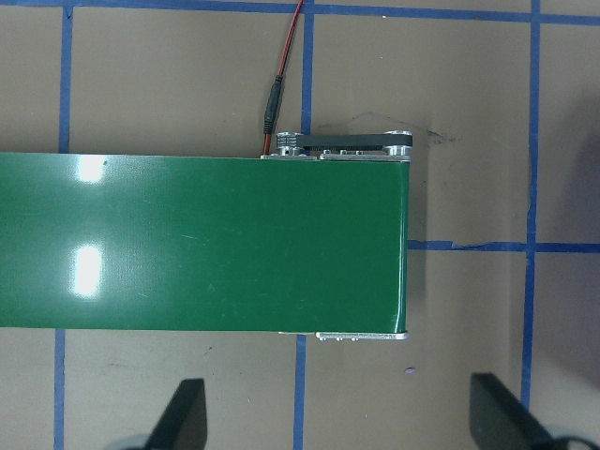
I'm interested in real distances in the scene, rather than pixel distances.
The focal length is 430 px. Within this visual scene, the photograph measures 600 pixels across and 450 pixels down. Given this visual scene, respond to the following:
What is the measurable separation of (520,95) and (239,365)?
1.328 ft

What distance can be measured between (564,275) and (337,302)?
259mm

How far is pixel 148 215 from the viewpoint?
37.3 cm

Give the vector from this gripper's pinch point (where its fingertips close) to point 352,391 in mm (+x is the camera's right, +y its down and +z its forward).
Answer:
(38, 116, 290)

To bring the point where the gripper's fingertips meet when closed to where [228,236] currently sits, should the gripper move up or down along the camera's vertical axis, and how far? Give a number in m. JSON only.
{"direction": "up", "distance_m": 0.048}

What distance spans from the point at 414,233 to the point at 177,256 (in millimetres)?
237

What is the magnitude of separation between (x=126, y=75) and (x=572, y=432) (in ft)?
1.96

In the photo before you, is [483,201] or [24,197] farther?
[483,201]

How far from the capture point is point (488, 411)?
0.13 meters

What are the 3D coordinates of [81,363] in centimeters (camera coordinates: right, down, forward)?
(-22.8, 14.3, 43.8)

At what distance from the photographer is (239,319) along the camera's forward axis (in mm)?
374

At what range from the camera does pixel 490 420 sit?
0.425ft

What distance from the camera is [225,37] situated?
439 mm

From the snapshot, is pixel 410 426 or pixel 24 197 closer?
pixel 24 197

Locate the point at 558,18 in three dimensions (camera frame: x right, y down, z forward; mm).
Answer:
(265, -214, 452)

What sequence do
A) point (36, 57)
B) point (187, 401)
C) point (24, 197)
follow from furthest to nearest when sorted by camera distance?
point (36, 57), point (24, 197), point (187, 401)

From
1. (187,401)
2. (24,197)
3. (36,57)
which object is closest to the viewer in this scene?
(187,401)

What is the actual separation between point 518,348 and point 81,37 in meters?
0.55

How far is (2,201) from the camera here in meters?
0.37

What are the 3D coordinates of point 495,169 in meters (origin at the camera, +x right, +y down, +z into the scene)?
(0.198, -0.055, 0.452)

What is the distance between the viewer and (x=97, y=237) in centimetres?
37.1

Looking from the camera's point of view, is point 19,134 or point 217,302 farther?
point 19,134

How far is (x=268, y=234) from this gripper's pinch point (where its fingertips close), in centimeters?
22.6

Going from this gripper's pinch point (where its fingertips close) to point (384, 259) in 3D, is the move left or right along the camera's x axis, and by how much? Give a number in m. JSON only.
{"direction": "right", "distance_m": 0.059}

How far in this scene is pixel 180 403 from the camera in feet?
0.41

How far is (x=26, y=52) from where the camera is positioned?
432 mm

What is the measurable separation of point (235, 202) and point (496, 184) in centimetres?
27.2
